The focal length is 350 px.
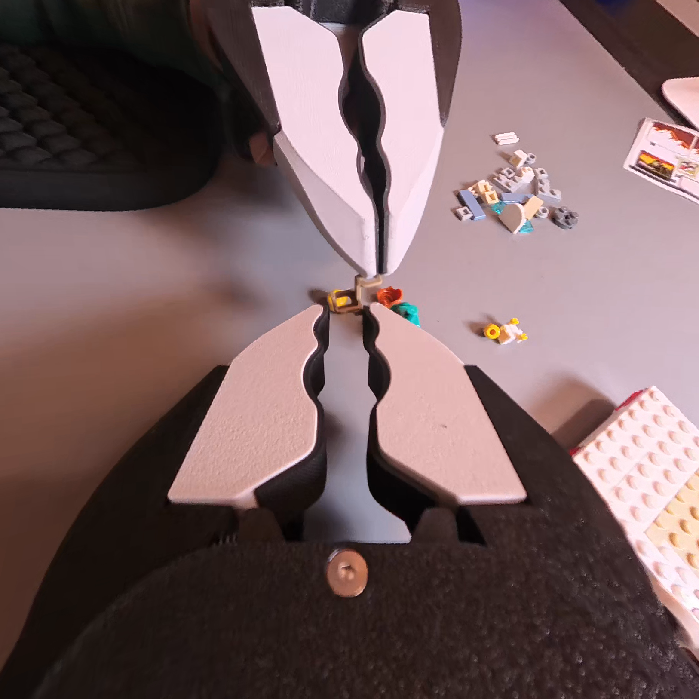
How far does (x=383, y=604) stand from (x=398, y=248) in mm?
103

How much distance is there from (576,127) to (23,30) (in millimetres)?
402

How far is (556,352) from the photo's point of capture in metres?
0.19

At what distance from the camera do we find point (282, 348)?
10.2cm

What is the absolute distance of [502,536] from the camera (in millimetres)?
60

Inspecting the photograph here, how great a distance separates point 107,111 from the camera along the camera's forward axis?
0.635 feet

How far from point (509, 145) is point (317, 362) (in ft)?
0.84

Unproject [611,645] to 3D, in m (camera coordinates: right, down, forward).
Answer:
(0.033, 0.037, 0.046)

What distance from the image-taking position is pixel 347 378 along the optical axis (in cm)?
16.9

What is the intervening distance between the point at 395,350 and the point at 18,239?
0.21m

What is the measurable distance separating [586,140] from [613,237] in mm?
99

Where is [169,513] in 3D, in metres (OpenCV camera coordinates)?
(-0.032, 0.029, 0.062)

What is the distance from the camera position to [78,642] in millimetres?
45

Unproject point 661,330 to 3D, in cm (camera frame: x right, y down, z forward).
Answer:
(18.1, -1.2, 20.2)

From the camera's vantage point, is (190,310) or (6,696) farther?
(190,310)

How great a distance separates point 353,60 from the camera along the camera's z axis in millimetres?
120

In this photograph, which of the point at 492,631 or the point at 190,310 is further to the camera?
the point at 190,310

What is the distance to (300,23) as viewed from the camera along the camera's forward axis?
0.355ft

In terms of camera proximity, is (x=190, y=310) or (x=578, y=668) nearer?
(x=578, y=668)

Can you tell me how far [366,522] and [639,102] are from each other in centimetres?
41.0

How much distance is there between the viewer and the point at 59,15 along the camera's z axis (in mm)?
205
